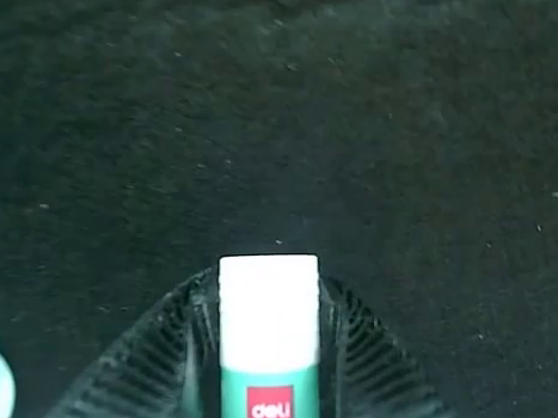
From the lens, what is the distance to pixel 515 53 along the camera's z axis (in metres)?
0.166

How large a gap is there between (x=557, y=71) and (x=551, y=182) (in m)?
0.034

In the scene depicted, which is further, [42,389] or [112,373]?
[42,389]

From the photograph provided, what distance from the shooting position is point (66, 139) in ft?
0.567

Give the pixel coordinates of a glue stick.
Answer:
(270, 340)

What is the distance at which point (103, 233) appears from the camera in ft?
0.581

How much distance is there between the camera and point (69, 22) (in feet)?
0.547

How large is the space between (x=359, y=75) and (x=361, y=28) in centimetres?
1.4

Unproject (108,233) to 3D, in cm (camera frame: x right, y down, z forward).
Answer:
(-5.6, 0.8, 17.7)

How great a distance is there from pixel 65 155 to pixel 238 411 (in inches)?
4.12

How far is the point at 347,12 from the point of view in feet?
0.542

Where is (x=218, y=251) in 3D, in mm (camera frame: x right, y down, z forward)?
(-20, 14, 177)

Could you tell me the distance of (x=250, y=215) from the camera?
175 mm

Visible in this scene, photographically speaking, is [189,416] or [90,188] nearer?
[189,416]

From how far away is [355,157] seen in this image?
0.172 m

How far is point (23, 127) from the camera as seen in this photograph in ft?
0.566
